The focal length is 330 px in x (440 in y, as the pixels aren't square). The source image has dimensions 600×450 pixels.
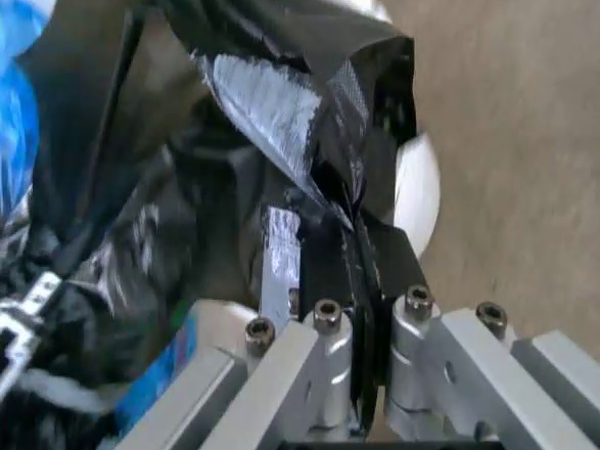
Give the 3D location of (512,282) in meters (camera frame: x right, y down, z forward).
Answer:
(0.282, 0.057, 0.430)

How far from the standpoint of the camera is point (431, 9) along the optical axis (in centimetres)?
52.0

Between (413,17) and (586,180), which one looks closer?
(586,180)

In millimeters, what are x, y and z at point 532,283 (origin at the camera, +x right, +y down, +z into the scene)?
(300, 57, 418)

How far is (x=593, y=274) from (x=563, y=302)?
0.130 feet

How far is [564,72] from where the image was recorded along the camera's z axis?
16.39 inches

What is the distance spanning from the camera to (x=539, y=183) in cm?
42.2

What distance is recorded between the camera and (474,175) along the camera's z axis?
46.7cm

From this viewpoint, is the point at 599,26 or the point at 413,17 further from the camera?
the point at 413,17

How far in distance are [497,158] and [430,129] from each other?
0.328 feet

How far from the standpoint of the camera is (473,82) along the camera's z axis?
477 mm

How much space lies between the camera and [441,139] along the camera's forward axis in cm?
49.6

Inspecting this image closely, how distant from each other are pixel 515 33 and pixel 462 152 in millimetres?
141

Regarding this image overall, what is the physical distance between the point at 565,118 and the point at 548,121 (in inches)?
0.72

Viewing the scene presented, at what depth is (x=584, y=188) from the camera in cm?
39.6

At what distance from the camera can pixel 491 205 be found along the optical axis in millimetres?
452

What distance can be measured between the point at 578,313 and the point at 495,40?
0.967 ft

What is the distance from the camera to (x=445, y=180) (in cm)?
48.9

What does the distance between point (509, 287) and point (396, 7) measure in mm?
380

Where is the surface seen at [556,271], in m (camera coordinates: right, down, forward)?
(0.322, 0.044, 0.405)
